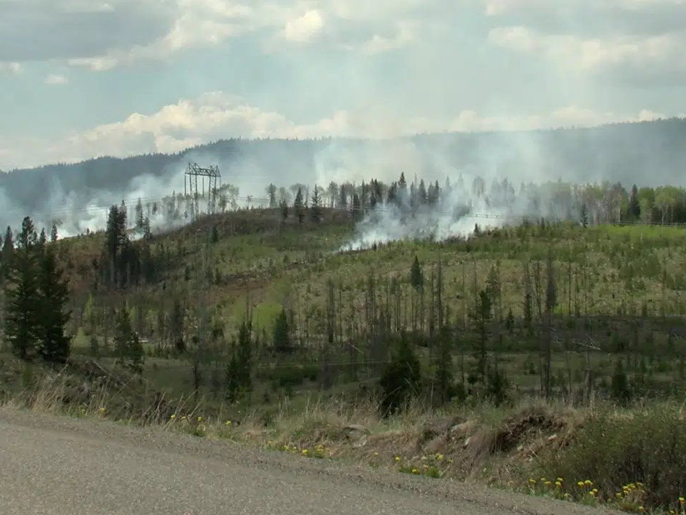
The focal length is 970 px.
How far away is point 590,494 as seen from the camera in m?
9.29

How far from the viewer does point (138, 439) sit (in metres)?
10.2

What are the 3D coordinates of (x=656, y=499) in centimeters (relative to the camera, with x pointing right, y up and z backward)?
(322, -249, -990)

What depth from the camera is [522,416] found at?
13.2m

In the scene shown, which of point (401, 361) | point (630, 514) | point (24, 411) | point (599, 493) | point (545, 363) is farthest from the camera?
point (545, 363)

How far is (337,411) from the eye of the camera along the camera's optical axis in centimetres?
1449

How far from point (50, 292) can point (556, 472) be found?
58769 millimetres

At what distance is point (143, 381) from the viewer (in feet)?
124

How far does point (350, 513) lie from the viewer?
7.33 m

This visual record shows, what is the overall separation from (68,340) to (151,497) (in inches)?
2346

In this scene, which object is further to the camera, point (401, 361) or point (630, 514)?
point (401, 361)

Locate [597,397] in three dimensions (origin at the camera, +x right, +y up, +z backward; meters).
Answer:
(3.98, -2.20, -15.09)

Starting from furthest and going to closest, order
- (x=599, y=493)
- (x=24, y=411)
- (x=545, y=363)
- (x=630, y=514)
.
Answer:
1. (x=545, y=363)
2. (x=24, y=411)
3. (x=599, y=493)
4. (x=630, y=514)

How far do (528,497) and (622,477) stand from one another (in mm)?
2196

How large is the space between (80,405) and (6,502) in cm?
659

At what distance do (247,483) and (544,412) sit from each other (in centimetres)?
608

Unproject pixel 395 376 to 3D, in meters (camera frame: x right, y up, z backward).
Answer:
(2.89, -6.51, -52.74)

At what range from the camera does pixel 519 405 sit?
13792 millimetres

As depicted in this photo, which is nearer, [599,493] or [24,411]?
[599,493]

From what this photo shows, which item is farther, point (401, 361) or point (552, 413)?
point (401, 361)

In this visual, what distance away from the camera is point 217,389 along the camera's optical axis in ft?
203

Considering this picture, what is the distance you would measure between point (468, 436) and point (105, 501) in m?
6.75

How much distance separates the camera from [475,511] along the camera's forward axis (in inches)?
297
